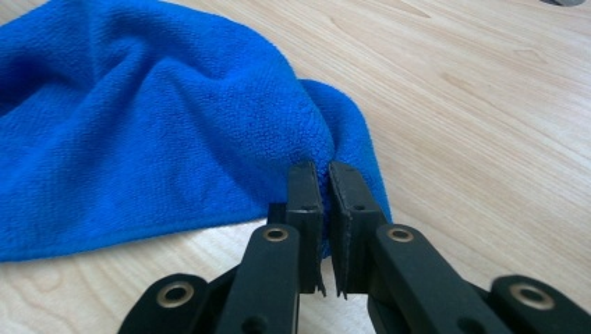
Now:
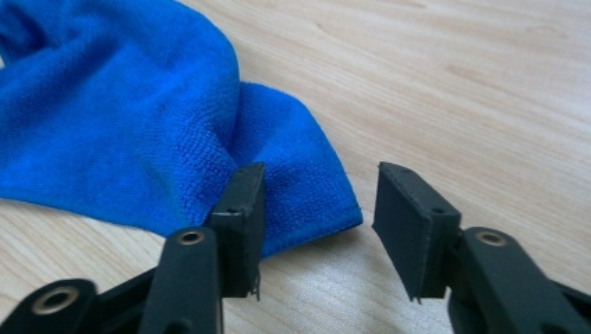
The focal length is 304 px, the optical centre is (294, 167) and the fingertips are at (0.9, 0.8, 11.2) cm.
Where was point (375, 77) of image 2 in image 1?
[378, 74]
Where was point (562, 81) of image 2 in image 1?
[535, 100]
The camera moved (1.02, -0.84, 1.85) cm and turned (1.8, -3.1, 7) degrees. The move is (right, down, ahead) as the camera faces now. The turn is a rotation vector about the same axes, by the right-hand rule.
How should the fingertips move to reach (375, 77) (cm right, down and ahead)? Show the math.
In image 1: (378, 74)
Lens distortion: small
With the camera's turn undone = (378, 74) rotated by (-1.8, 3.1, -7) degrees = (383, 72)
Parallax in x = 383 − 375 = 8 px, too small to triangulate
Depth by eye ≈ 17.6 cm
Right of the camera = (x − centre x) × depth ÷ focal length = (375 − 294) × 17.6 ÷ 304 = 4.7 cm
Down from the camera = (y − centre y) × depth ÷ focal length = (77 − 167) × 17.6 ÷ 304 = -5.2 cm
From the fingertips = (right, down, depth) − fingertips = (4.7, -5.2, 17.6) − (0.9, 0.8, 11.2) = (3.8, -6.0, 6.4) cm
Between the fingers? no
